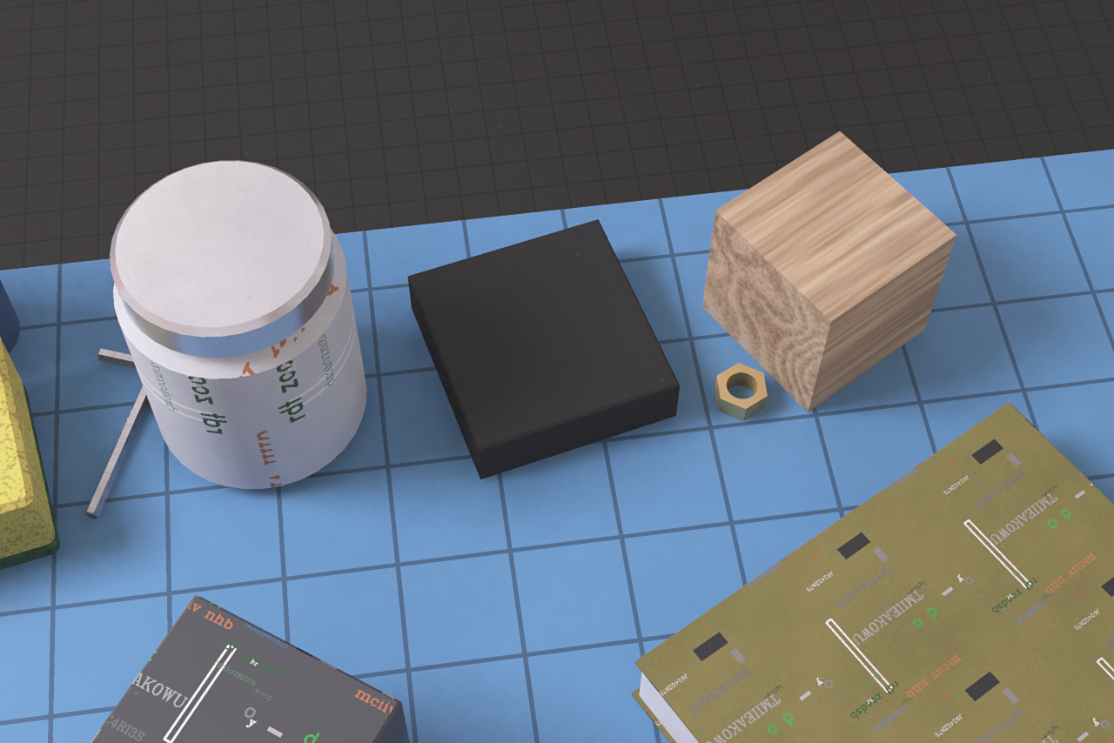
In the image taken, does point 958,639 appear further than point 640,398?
No

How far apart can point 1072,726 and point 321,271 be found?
0.26 metres

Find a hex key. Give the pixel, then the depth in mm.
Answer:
[122, 439], 566 mm

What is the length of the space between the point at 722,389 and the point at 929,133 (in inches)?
48.13

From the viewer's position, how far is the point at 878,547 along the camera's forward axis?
0.52 metres

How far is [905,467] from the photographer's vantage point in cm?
56.6

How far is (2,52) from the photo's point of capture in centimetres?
177.7

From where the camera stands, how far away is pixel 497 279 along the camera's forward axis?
0.58 m

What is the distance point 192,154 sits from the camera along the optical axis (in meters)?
1.70

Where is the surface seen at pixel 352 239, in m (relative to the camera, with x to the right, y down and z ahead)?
(-0.075, -0.048, 0.616)

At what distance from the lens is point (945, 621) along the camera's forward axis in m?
0.51

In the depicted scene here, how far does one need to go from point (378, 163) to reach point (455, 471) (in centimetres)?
116.9

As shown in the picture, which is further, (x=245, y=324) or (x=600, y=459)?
(x=600, y=459)

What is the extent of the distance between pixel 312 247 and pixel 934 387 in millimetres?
224

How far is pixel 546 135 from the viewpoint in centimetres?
172.0

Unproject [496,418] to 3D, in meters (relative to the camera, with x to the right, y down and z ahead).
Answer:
(-0.020, 0.015, 0.551)

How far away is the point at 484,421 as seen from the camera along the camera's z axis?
0.55 meters

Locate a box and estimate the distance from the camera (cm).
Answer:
[542, 348], 56.6 cm

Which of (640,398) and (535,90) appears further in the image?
(535,90)
